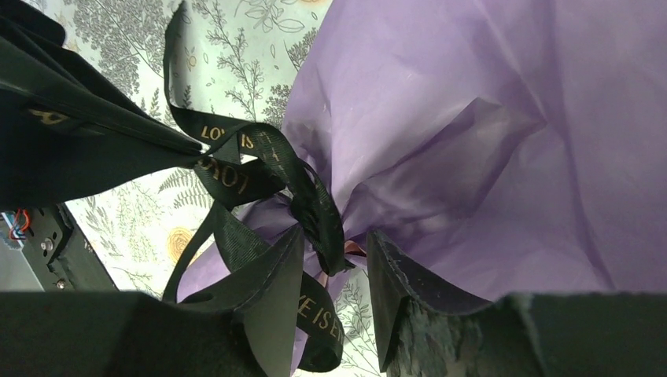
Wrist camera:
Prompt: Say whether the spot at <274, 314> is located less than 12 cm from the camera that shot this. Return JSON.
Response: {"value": true}

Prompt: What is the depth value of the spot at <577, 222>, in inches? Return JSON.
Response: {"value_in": 6.7}

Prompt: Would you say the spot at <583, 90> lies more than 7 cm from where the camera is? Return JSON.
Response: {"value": true}

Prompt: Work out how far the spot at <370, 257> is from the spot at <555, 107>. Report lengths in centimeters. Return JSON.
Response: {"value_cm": 12.0}

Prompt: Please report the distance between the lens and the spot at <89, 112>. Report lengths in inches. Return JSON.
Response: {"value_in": 4.5}

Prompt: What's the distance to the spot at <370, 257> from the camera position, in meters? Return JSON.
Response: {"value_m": 0.126}

